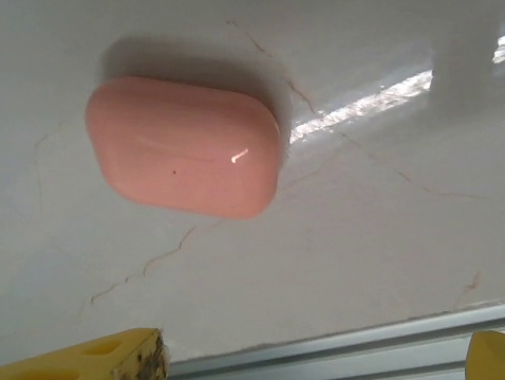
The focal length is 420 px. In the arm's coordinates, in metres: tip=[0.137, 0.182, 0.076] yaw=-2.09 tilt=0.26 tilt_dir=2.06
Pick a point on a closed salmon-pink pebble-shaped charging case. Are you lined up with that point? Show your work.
Closed salmon-pink pebble-shaped charging case: at (184, 147)
Going straight down, the gripper lands at: (343, 178)
Gap right in the image ≈ -0.045 m
Gap up in the image ≈ 0.020 m
Image right, in the arm's axes = (cos(yaw), sin(yaw)) = (cos(-2.09), sin(-2.09)) = (-0.496, -0.868)
Image up, in the arm's axes = (-sin(yaw), cos(yaw)) = (0.868, -0.496)
Move = gap right · image right + gap up · image up = -0.045 · (-0.496, -0.868) + 0.020 · (0.868, -0.496) = (0.040, 0.029) m
New position = tip + move = (0.137, 0.182) + (0.040, 0.029) = (0.177, 0.211) m
Distance to move = √(0.040² + 0.029²) = 0.049 m
Lined up (within 0.02 m)? 0.049 ≥ 0.02, so no
